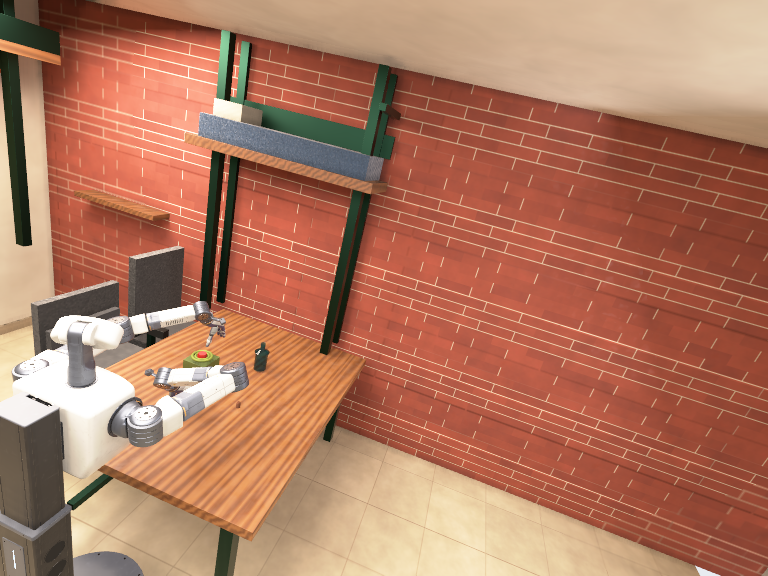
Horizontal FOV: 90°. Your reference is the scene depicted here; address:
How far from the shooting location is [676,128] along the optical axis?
6.704 ft

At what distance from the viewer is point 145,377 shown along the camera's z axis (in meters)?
2.08

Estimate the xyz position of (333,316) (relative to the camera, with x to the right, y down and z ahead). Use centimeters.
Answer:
(-34.5, 19.5, 261.9)

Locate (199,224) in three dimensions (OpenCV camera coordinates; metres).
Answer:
(-1.424, -0.490, 2.956)

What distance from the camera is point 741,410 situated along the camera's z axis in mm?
2347

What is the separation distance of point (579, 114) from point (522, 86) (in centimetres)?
40.9

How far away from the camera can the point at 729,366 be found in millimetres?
2297

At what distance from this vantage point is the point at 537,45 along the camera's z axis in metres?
1.36

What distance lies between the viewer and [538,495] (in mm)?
2861

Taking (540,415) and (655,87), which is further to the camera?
(540,415)

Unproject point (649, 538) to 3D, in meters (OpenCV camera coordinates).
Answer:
(1.894, 1.787, 2.732)

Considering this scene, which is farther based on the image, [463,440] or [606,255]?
[463,440]

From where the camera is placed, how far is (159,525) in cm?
210.0

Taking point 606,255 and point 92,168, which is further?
point 92,168

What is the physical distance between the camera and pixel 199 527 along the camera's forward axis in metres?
2.14

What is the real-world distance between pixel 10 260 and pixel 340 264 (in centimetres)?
283.2

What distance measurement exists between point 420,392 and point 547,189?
1649 millimetres

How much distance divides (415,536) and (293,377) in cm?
125.8

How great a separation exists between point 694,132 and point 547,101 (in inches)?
30.32

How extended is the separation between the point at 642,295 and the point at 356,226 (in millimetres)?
1793

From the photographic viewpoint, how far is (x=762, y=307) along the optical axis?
217.1 centimetres

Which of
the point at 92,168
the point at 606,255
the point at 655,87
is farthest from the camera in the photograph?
the point at 92,168

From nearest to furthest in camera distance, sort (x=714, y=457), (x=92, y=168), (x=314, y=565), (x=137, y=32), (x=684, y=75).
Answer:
(x=684, y=75)
(x=314, y=565)
(x=714, y=457)
(x=137, y=32)
(x=92, y=168)
